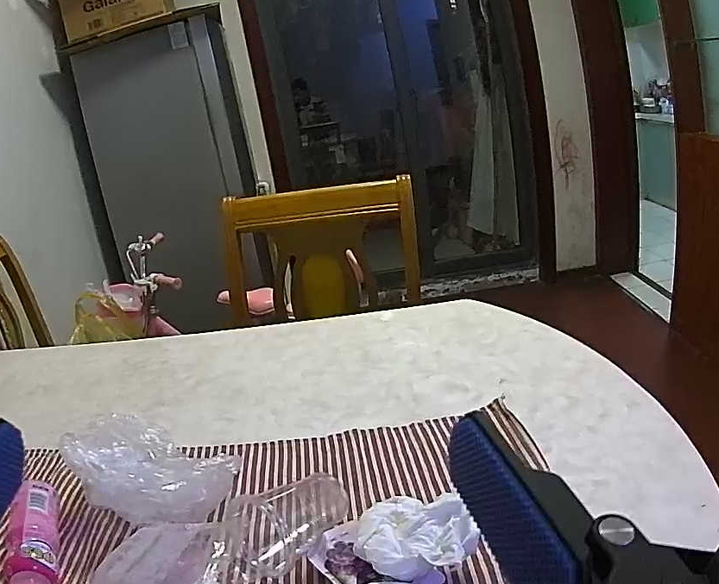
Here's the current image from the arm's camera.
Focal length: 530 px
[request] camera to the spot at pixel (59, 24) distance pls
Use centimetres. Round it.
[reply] 173 centimetres
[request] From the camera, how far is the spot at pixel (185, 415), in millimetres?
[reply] 645 millimetres
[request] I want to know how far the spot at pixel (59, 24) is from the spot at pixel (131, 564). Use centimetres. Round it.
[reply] 220 centimetres
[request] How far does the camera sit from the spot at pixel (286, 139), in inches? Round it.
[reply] 104 inches
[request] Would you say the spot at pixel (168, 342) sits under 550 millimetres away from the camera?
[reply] No
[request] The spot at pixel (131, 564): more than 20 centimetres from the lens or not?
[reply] Yes
